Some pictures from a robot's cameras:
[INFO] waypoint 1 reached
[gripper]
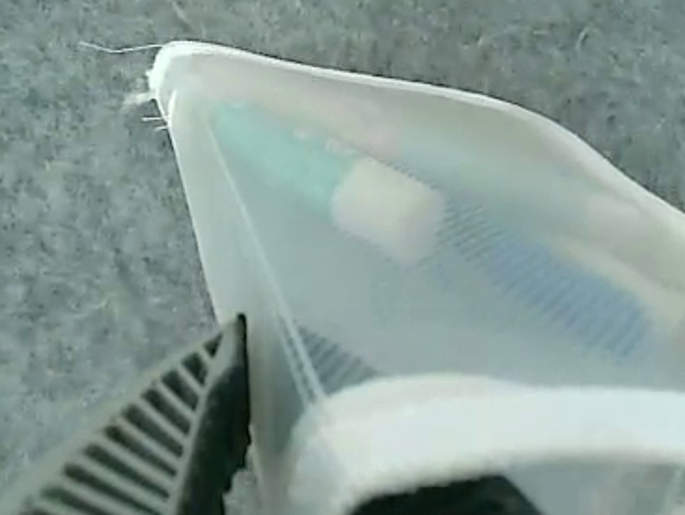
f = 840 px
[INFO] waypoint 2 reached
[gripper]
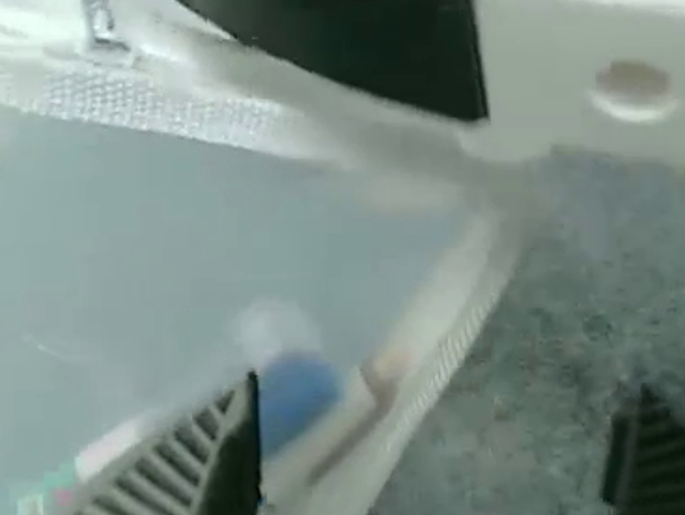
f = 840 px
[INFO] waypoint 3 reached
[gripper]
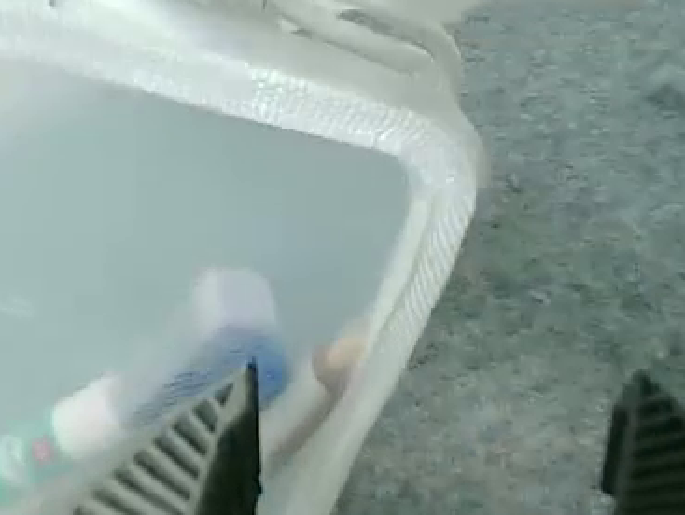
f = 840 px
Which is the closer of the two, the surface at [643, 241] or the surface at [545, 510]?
the surface at [545, 510]
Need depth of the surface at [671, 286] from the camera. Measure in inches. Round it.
Its depth is about 14 inches.
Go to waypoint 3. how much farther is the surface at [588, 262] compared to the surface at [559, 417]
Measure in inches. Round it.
Looks like 2 inches.
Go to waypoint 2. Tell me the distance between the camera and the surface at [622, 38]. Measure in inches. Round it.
It's roughly 3 inches from the lens.
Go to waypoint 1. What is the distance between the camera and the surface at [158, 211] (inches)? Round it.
About 10 inches.
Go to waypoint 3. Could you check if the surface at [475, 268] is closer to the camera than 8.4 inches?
no
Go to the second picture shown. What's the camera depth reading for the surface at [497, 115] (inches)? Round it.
4 inches.
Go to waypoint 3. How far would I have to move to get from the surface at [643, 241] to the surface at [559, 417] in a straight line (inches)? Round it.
~4 inches
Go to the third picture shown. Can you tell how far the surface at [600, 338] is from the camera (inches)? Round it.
The depth is 13 inches.
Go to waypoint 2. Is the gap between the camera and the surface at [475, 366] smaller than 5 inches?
no
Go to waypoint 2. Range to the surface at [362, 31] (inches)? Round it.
4 inches, roughly.
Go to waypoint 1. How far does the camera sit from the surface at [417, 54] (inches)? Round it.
The camera is 11 inches from the surface at [417, 54].
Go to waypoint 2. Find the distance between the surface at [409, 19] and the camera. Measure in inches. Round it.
4 inches.
